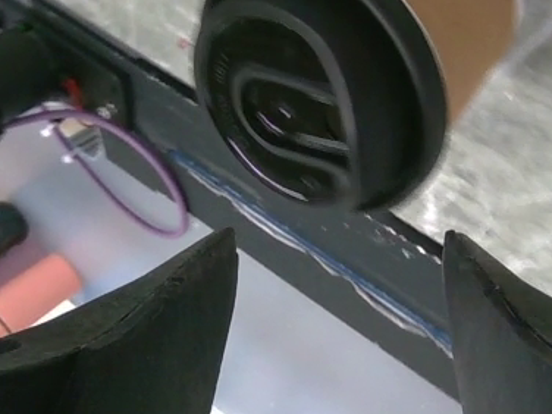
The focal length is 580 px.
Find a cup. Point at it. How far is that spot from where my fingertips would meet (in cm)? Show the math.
Where the fingertips would meet: pixel (336, 245), depth ≈ 14.9 cm
Cup: pixel (341, 55), depth ≈ 14.2 cm
Ahead = object depth - fingertip depth = 14.2 - 14.9 = -0.7 cm
Right of the fingertips ≈ 0.1 cm
Down from the fingertips ≈ -4.8 cm
Total distance = √(ahead² + right² + down²) = √((-0.7)² + 0.1² + (-4.8)²) = 4.9 cm
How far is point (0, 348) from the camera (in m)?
0.075
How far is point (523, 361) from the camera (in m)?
0.076
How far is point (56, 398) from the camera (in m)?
0.064
